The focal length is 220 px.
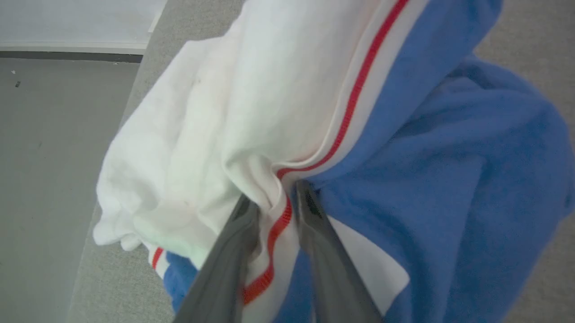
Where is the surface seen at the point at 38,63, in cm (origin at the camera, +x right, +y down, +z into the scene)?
(-82.9, -31.3, 69.5)

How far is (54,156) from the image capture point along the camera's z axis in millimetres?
602

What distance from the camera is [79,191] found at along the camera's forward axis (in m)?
0.565

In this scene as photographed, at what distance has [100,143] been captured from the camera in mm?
603

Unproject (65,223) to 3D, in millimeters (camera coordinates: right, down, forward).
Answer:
(-570, 175, 551)

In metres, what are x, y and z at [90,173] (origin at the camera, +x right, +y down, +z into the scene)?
(-0.526, 0.048, 0.585)

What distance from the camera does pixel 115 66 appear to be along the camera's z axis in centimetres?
64.9

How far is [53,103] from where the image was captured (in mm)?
652

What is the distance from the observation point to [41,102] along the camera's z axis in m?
0.652

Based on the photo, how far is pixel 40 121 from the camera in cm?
63.6

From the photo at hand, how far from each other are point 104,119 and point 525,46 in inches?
32.50

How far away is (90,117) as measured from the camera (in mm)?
622

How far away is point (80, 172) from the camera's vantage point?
577mm

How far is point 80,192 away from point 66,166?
0.094 m

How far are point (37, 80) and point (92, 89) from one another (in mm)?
248
